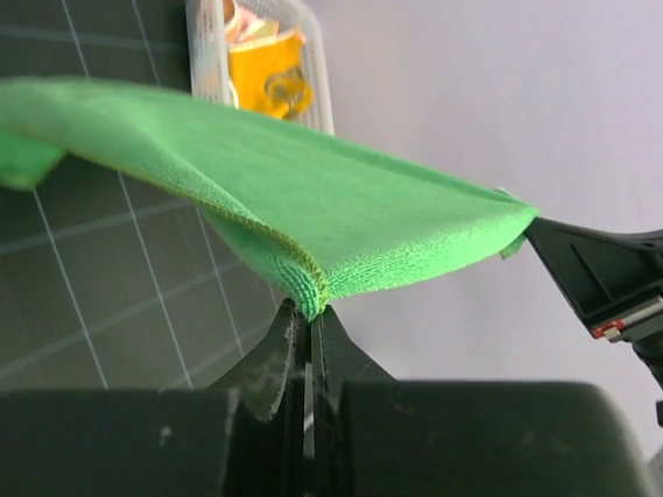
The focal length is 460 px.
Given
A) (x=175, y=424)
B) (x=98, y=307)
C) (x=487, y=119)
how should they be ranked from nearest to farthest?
(x=175, y=424), (x=98, y=307), (x=487, y=119)

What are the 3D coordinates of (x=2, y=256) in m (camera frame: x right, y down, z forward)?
(-0.315, 0.008, 0.425)

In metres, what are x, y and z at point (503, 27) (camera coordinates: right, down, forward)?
(0.255, -0.328, 0.678)

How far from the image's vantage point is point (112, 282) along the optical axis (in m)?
0.518

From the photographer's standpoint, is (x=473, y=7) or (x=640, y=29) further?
(x=473, y=7)

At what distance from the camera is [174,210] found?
61.0 centimetres

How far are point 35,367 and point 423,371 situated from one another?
696 mm

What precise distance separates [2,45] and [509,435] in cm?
58.7

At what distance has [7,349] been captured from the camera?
16.46 inches

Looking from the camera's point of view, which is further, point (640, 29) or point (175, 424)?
point (640, 29)

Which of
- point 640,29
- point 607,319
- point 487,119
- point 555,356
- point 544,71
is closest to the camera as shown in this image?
point 607,319

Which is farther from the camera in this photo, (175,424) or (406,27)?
(406,27)

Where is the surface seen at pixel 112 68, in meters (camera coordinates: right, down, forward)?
(-0.273, -0.225, 0.556)

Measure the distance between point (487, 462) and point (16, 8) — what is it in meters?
0.617

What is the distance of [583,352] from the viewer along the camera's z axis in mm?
756

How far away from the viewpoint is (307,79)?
804mm

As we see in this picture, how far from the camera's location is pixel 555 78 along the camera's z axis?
66.7 cm

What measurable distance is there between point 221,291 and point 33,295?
0.850 ft

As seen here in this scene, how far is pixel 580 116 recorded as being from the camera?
666 mm

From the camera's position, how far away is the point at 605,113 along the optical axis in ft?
2.131

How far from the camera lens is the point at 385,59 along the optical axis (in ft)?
2.542

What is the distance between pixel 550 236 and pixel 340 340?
28.5 centimetres

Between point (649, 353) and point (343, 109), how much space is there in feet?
2.083
